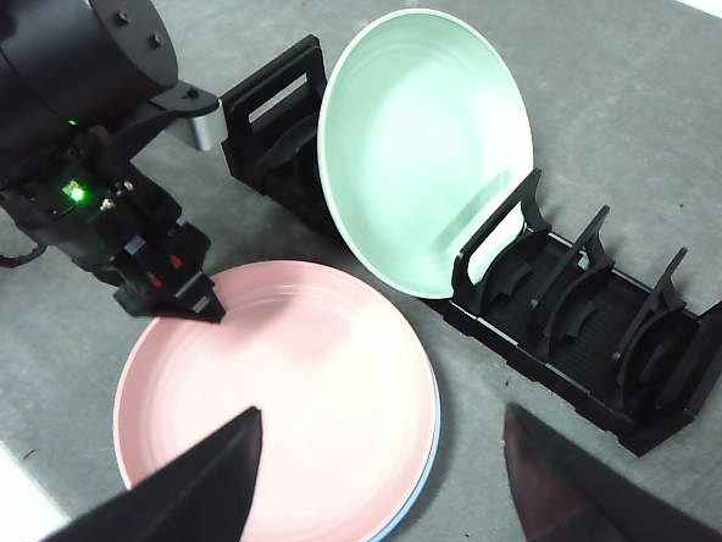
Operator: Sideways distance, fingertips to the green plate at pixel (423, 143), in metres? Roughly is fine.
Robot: Approximately 0.03 m right.
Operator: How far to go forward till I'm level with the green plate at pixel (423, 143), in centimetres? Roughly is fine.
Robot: 32 cm.
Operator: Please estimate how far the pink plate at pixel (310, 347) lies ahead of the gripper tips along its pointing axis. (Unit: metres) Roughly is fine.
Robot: 0.26 m along the approach axis.
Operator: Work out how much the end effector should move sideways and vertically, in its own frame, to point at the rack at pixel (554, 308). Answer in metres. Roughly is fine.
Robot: Move the gripper 0.13 m right and 0.08 m down.
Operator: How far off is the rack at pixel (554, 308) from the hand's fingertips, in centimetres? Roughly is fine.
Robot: Estimated at 30 cm.
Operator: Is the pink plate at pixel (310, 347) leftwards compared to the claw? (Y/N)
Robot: Y
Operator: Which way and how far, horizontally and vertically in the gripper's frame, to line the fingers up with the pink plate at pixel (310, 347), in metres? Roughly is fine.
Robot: Go 0.05 m left and 0.11 m down.
